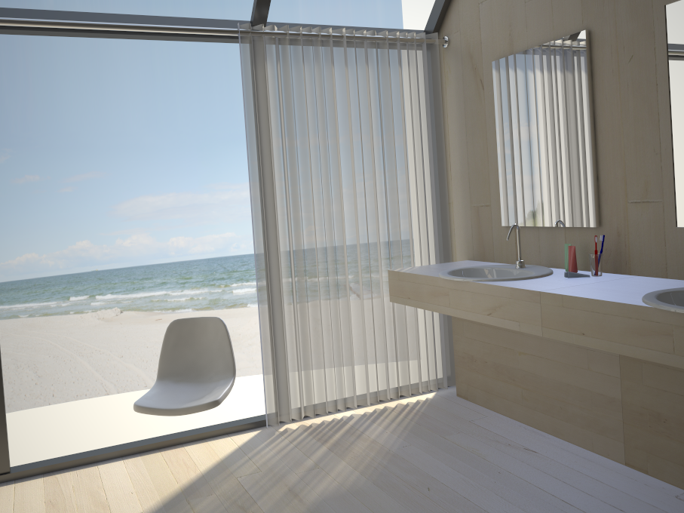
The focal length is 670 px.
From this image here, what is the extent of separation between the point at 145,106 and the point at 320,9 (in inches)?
161

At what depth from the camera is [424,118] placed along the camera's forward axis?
383 centimetres

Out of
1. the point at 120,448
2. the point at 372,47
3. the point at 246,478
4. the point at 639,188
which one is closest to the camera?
the point at 639,188

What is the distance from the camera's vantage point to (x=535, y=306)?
261 centimetres

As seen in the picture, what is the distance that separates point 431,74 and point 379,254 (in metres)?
1.10

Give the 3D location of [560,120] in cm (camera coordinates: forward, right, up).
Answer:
(307, 102, 63)

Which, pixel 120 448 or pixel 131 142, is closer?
pixel 120 448

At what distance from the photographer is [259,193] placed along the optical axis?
341 cm

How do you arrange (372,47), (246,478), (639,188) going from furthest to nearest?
1. (372,47)
2. (246,478)
3. (639,188)

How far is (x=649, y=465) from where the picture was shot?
2702 mm

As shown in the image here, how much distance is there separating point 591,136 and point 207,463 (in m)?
2.29

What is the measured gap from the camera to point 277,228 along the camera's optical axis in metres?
3.45

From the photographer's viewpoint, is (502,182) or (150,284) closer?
(502,182)

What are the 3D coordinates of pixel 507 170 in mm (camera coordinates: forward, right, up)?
(3452, 859, 450)

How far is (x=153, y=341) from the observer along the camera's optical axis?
525 inches

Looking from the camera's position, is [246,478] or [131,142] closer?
[246,478]

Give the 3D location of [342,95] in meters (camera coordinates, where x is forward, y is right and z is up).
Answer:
(3.60, 0.00, 0.88)

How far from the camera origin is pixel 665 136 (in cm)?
261

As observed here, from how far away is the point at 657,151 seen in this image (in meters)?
2.65

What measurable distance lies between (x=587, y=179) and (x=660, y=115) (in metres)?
0.44

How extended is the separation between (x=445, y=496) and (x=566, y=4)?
220cm

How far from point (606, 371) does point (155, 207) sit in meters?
11.5

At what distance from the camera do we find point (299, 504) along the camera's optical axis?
267 centimetres
